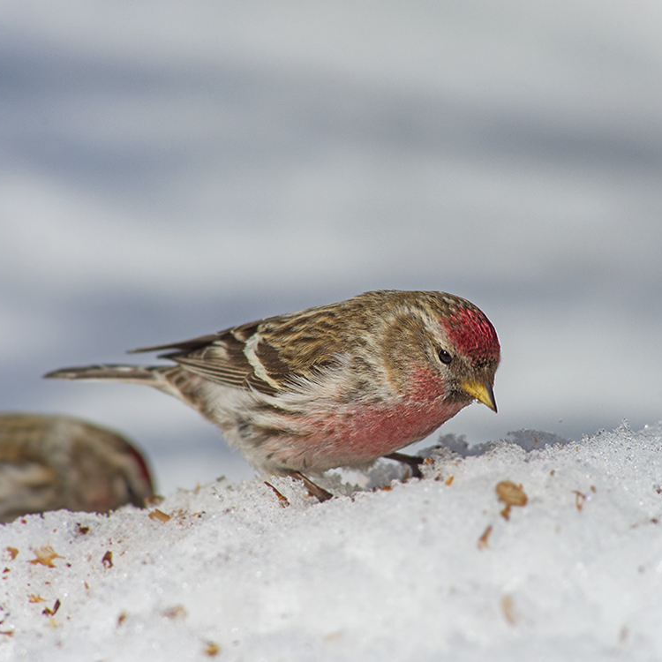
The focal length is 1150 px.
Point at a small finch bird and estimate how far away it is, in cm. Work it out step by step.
Pixel: (328, 379)
Edge pixels: (46, 375), (498, 361)
Apparent span = √((498 - 46)² + (375 - 361)²) = 452 px
Actual span ≈ 11.9 cm
Depth = focal length · actual span / apparent span = 1150 · 11.9 / 452 = 30.3 cm
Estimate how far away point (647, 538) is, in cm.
23.3
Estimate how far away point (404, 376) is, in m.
0.294
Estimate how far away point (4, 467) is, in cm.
35.4
